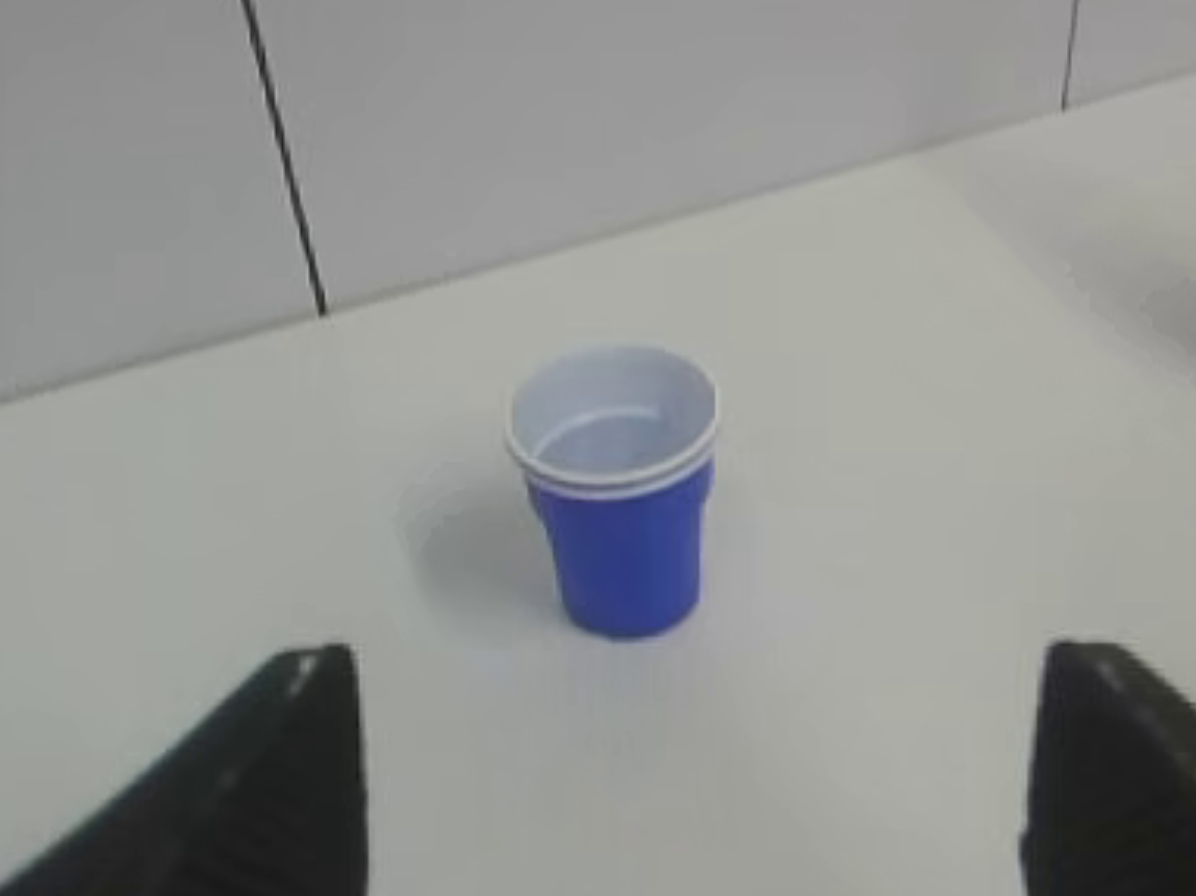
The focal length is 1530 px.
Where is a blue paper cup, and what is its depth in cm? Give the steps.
Location: (635, 529)
Edge pixels: (612, 348), (612, 635)
Size in the image = 635 - 348 = 287 px
True size ~ 8.3 cm
Depth = focal length * true size / size in the image = 1530 * 8.3 / 287 = 44.2 cm
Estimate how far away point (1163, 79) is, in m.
0.749
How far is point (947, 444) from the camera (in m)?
0.514
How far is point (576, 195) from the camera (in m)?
0.648
